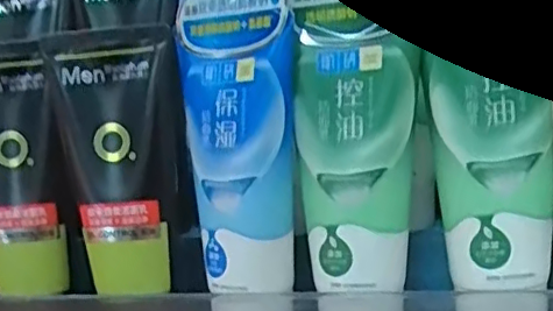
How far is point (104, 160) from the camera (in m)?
0.336
